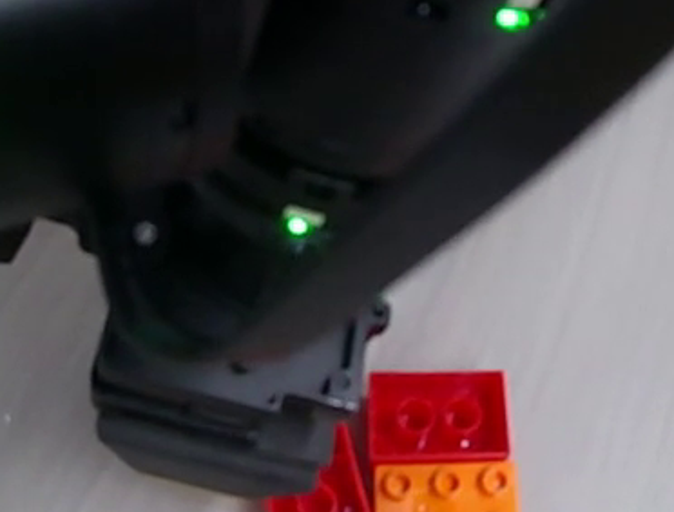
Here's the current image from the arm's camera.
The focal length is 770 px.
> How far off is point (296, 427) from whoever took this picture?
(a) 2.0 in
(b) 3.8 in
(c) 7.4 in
(c) 7.4 in
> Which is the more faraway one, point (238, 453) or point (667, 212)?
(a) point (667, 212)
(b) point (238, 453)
(a) point (667, 212)
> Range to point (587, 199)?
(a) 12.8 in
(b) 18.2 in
(a) 12.8 in
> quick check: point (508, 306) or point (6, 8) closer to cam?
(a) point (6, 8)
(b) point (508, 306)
(a) point (6, 8)
